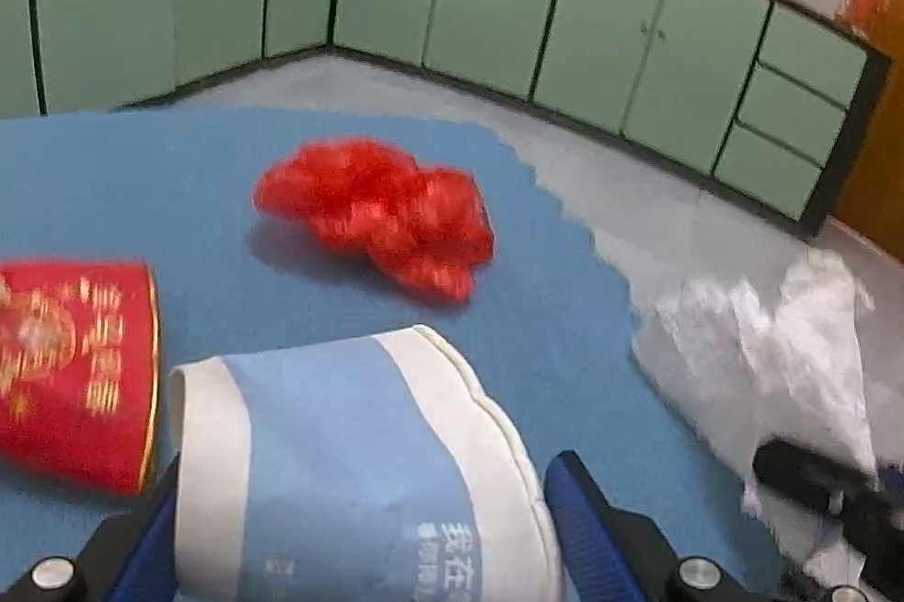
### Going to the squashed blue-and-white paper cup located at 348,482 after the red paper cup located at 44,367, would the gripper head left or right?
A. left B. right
B.

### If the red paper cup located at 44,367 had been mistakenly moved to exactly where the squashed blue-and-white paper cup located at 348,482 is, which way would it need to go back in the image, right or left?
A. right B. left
B.

